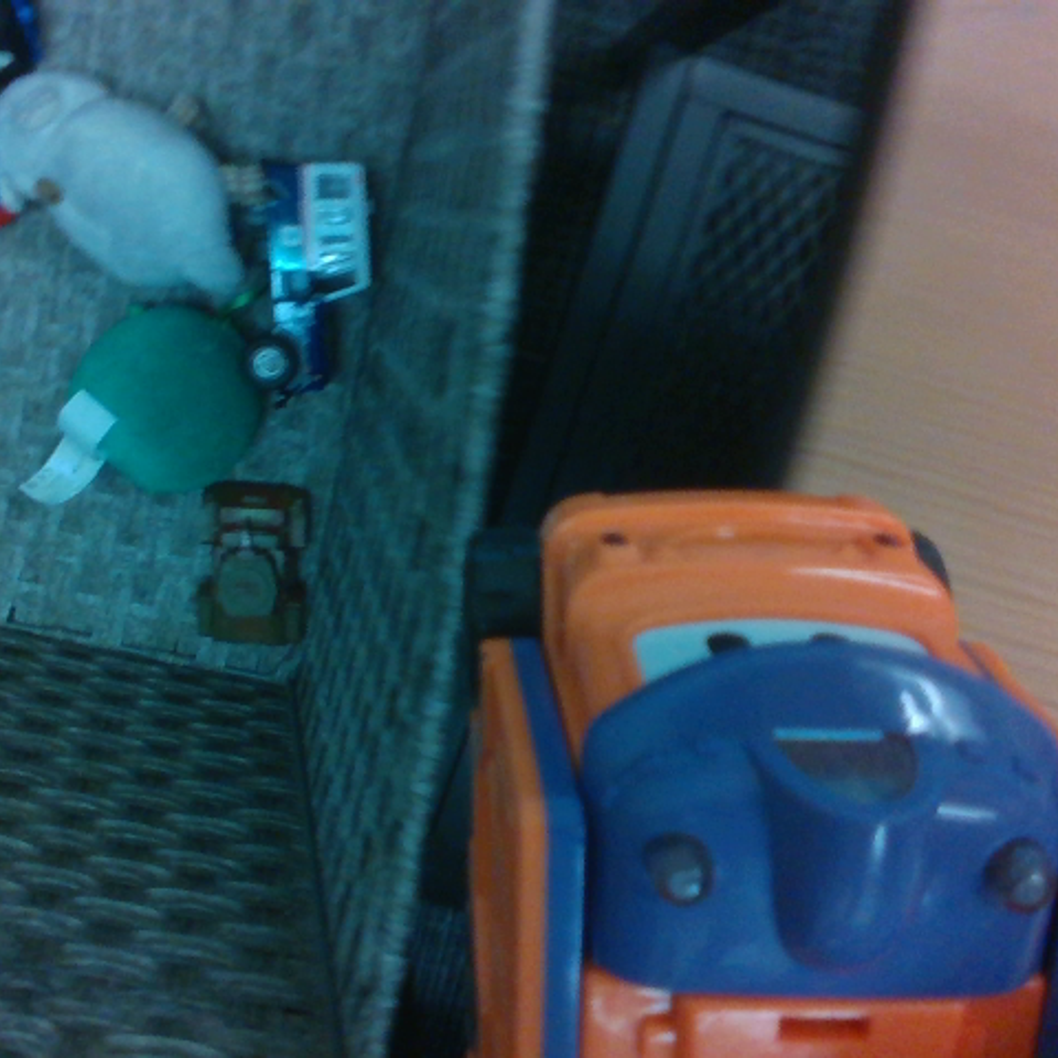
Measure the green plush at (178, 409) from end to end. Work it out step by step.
True size ≈ 8.2 cm
Edge pixels: (132, 315), (213, 479)
Size in the image = √((213 - 132)² + (479 - 315)²) = 183 px
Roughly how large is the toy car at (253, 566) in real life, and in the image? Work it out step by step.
True size ≈ 7.7 cm
Edge pixels: (250, 639), (258, 482)
Size in the image = √((258 - 250)² + (639 - 482)²) = 157 px
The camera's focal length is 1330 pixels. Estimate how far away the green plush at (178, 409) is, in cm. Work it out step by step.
Depth = focal length · true size / size in the image = 1330 · 8.2 / 183 = 59.6 cm
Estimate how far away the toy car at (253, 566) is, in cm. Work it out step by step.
Depth = focal length · true size / size in the image = 1330 · 7.7 / 157 = 65.2 cm
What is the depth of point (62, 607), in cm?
65.5
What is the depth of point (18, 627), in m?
0.655
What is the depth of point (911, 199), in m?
0.300
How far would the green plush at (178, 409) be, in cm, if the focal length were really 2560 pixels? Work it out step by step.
Depth = focal length · true size / size in the image = 2560 · 8.2 / 183 = 114.7 cm
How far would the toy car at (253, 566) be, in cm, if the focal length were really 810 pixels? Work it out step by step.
Depth = focal length · true size / size in the image = 810 · 7.7 / 157 = 39.7 cm
